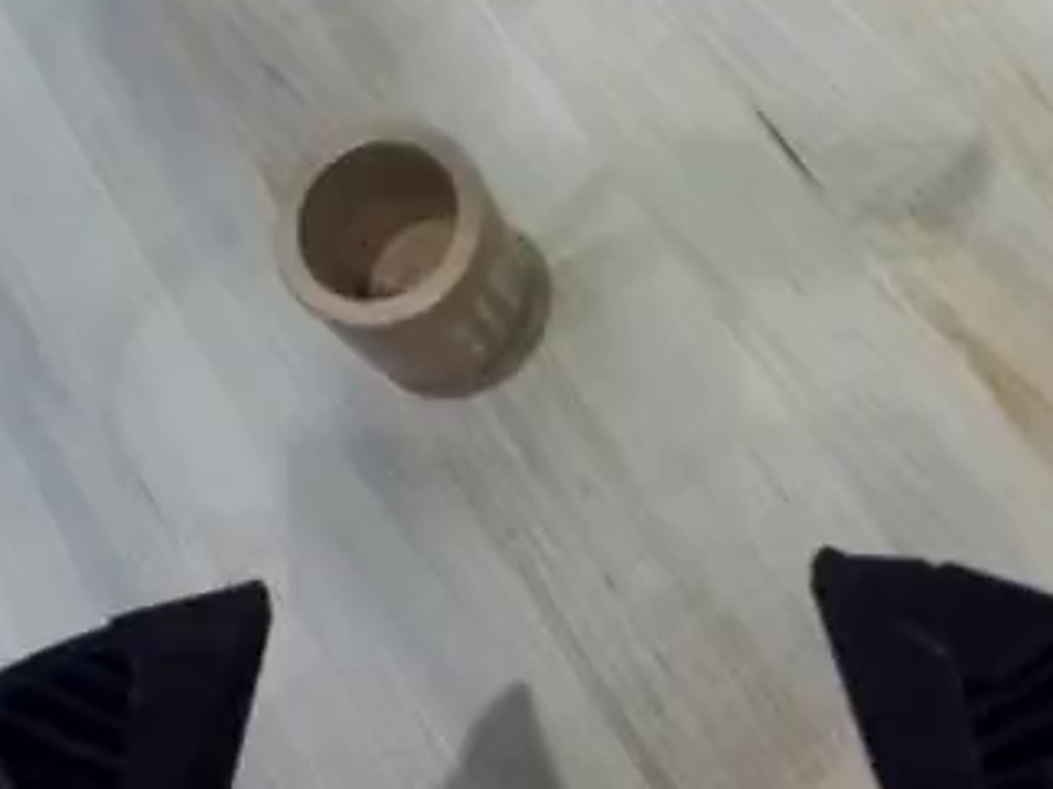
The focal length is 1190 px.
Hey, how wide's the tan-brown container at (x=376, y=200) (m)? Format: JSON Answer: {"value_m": 0.052}
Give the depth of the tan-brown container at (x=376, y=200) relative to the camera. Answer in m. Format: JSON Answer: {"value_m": 0.334}
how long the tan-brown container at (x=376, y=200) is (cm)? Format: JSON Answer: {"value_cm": 7.7}
